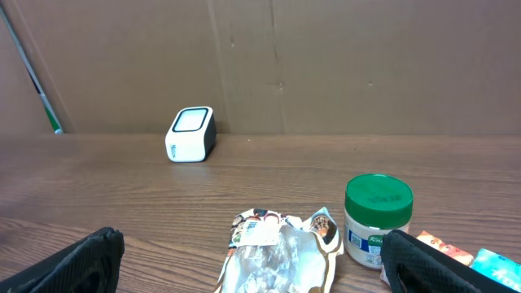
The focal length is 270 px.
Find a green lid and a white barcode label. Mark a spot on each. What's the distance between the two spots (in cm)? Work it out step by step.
Green lid: pixel (378, 194), depth ≈ 27.0 cm
White barcode label: pixel (259, 233), depth ≈ 30.8 cm
Difference across the image ≈ 13.3 cm
Depth difference = 30.8 − 27.0 = 3.8 cm
Total distance = √(difference across the image² + depth difference²) = √(13.3² + 3.8²) = 13.8 cm
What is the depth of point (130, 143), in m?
0.73
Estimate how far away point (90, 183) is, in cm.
55.0
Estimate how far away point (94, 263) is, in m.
0.08
